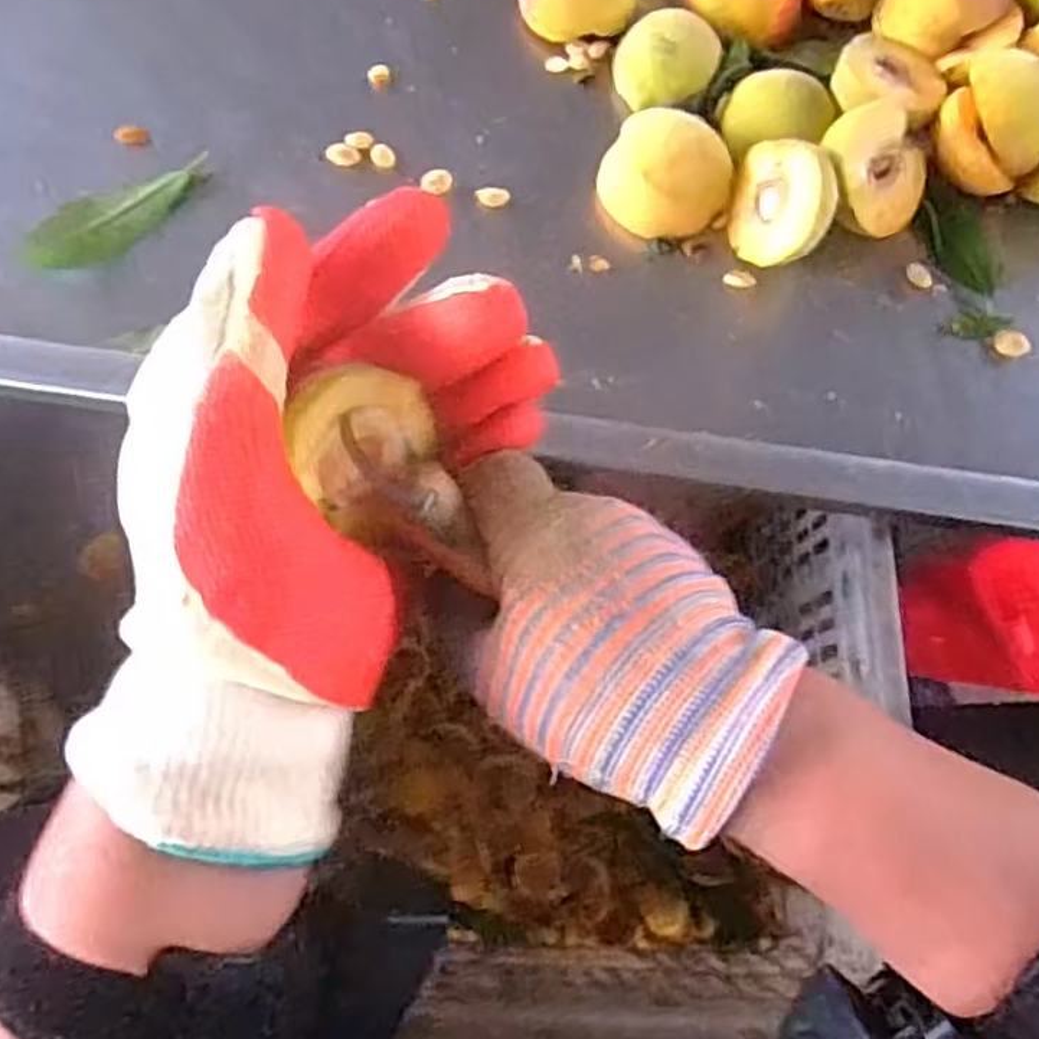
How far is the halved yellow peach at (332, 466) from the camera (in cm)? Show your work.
Opposite edges: (360, 364), (360, 537)
True size ≈ 5.3 cm
Size in the image = 537 - 364 = 173 px
Focal length ≈ 890 px
Depth = focal length · true size / size in the image = 890 · 5.3 / 173 = 27.3 cm
